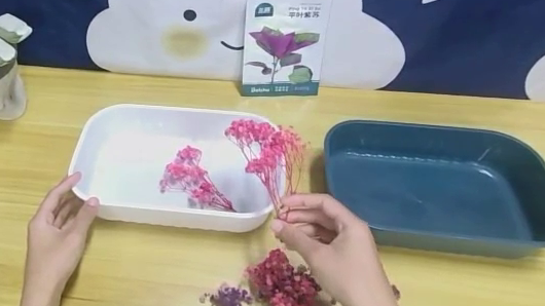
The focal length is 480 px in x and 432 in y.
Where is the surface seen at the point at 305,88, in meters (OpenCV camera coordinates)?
(0.048, -0.107, 0.732)

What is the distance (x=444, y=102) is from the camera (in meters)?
0.766

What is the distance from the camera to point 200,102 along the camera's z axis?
27.29 inches

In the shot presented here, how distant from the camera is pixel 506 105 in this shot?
30.43 inches

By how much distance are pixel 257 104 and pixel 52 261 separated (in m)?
0.383

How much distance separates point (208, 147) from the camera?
0.641 m

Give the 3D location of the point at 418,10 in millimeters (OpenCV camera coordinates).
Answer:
(191, -211, 666)

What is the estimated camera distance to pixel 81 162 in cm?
55.6

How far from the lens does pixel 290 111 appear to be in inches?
28.29

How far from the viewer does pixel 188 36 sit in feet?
2.193

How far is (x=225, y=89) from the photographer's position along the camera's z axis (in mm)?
727

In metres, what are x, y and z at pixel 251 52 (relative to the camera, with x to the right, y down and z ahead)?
(-0.028, -0.158, 0.682)

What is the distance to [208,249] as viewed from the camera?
1.859ft

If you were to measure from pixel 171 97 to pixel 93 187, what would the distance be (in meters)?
0.211
